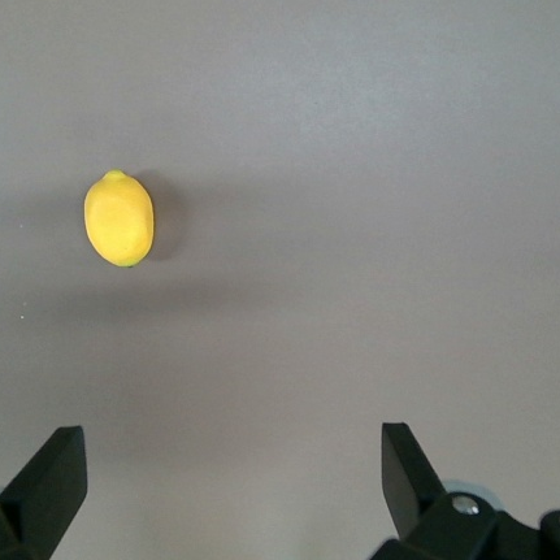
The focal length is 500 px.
(1) How far left/right must the TCP travel to sit in line with the lemon located at <117, 202>?
Solution: left 0.119 m
(2) What vertical offset, in the gripper frame, lies between the lemon located at <117, 202> and the gripper's approach axis?
Solution: up 0.069 m
(3) If the end effector travels 0.1 m straight along where it's pointed, does it stop short of the lemon located at <117, 202>?
Solution: yep
